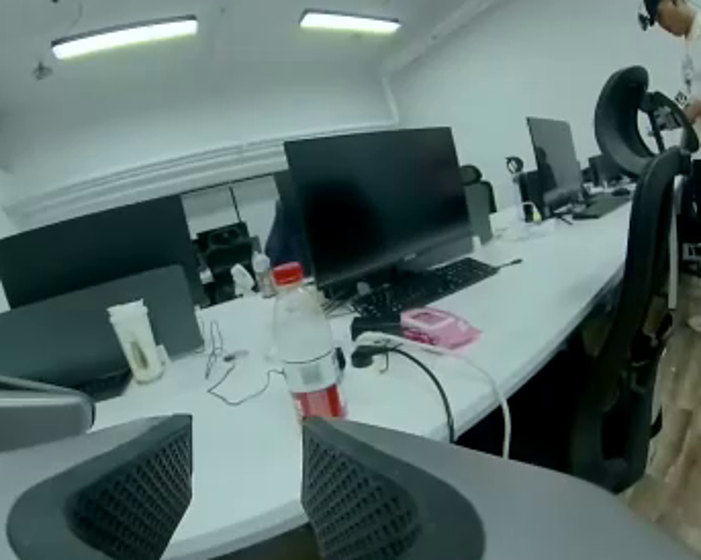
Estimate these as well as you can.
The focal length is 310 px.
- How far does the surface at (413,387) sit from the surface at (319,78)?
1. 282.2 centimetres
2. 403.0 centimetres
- 2. 403.0 centimetres
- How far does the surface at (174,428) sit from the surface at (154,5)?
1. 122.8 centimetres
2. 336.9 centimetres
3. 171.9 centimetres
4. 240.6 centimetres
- 2. 336.9 centimetres
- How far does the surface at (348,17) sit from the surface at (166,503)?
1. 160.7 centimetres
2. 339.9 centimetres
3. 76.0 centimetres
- 2. 339.9 centimetres
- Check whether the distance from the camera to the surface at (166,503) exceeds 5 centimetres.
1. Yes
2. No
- 1. Yes
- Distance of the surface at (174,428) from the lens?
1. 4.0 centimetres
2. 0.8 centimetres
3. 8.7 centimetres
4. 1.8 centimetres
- 3. 8.7 centimetres
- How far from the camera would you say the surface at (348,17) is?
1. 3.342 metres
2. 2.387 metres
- 2. 2.387 metres
